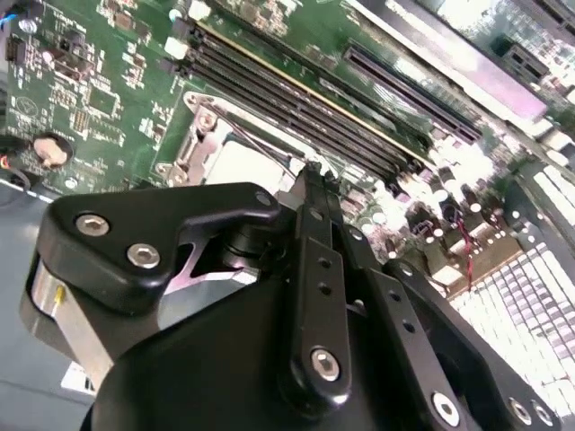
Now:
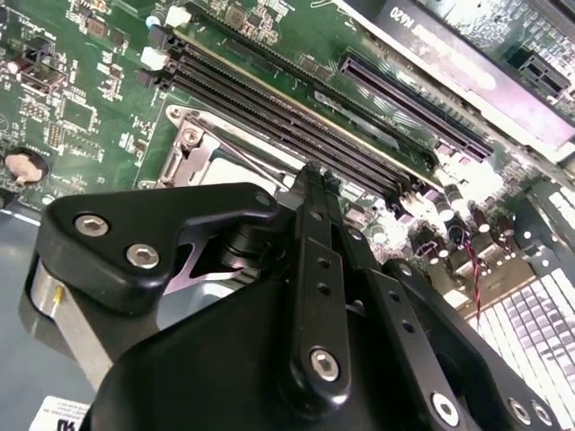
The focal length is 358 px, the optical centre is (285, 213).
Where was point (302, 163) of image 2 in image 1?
[307, 149]
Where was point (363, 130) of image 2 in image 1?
[364, 113]
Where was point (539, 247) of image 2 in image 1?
[525, 223]
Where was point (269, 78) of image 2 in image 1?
[280, 65]
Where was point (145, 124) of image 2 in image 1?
[164, 110]
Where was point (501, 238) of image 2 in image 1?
[492, 218]
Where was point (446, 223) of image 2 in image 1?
[440, 203]
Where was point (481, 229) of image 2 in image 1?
[472, 208]
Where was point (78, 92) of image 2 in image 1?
[103, 80]
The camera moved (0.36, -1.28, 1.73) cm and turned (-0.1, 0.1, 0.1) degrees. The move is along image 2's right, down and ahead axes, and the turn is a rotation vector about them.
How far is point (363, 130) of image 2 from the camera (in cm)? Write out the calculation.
In image 1: (364, 113)
Lens distortion: small
With the camera's turn undone = (364, 113) rotated by (0.1, -0.1, -0.1) degrees = (363, 112)
Parallax in y = 112 - 130 = -18 px
Pixels from centre = 112 - 213 = -101 px
Depth = (focal length * move down - pixels from centre * move ahead) / parallax = (358 * (-1.28) - (-101) * 1.73) / (-18) = (-458.24 - (-174.73)) / (-18) = -283.51 / (-18) = 15.8 cm
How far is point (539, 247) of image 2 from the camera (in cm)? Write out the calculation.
In image 1: (525, 223)
Lens distortion: small
With the camera's turn undone = (525, 223) rotated by (0.1, -0.1, -0.1) degrees = (524, 222)
Parallax in y = 222 - 247 = -25 px
Pixels from centre = 222 - 213 = 9 px
Depth = (focal length * move down - pixels from centre * move ahead) / parallax = (358 * (-1.28) - 9 * 1.73) / (-25) = (-458.24 - 15.57) / (-25) = -473.81 / (-25) = 19.0 cm
